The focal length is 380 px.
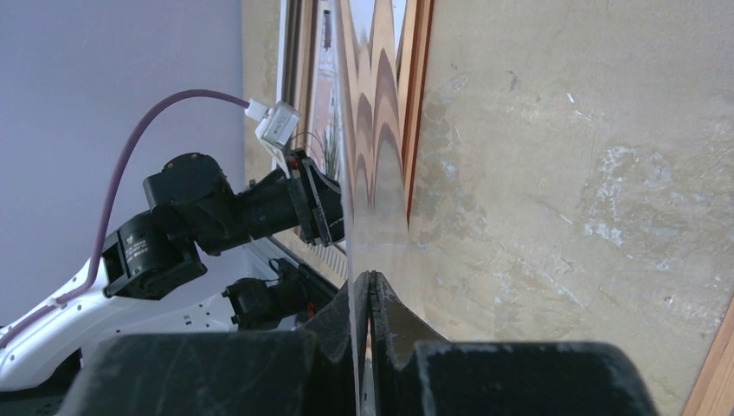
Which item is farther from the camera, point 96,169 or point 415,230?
point 96,169

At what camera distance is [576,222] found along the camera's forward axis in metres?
0.311

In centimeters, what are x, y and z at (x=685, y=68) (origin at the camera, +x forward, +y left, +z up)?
(24.2, -20.3, 9.4)

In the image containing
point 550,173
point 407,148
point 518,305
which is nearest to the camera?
point 550,173

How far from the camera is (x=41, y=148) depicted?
0.629 metres

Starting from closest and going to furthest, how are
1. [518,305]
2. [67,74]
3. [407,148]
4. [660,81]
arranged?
[660,81]
[518,305]
[407,148]
[67,74]

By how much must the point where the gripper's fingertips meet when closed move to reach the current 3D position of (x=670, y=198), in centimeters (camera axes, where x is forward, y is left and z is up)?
(11.1, -20.9, 3.6)

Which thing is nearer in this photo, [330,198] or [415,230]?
[330,198]

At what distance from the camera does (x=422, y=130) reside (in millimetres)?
424

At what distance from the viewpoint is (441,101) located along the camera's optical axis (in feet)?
1.305

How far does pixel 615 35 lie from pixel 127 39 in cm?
74.7

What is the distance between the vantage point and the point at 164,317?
554mm

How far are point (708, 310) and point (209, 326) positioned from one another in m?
0.580

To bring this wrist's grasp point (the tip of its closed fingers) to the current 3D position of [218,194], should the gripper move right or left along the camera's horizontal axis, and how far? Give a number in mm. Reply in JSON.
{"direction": "left", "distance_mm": 140}

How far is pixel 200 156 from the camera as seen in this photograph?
34.3cm

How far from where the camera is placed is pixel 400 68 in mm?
422

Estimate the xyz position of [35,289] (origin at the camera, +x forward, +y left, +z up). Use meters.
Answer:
(0.681, 0.620, -0.139)

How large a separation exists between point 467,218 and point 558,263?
0.100 metres

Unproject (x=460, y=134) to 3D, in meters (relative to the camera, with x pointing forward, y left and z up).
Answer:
(0.387, -0.089, 0.081)

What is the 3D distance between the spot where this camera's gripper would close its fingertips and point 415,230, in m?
0.314

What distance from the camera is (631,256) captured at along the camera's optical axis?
28.3 centimetres

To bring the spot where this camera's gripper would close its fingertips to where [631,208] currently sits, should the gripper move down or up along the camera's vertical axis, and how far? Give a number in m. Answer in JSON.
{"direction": "up", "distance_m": 0.030}

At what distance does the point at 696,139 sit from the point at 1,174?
0.898m

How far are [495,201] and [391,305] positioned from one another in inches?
11.46

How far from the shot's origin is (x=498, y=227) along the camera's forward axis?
368 mm

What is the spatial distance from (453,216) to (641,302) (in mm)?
185

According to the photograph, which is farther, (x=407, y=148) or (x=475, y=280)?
(x=407, y=148)
